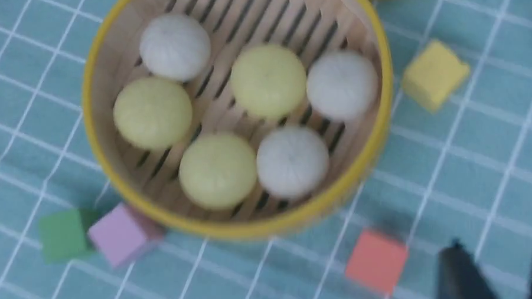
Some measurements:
Prompt: After spinning the image half a turn, is the yellow cube at pixel [436, 73] on the right-hand side?
[A] yes
[B] no
Response: B

Prompt: Sorting the image centre and the yellow cube at pixel [436, 73] by x ascending, which comes first, the centre or the object?
[A] the centre
[B] the object
Response: A

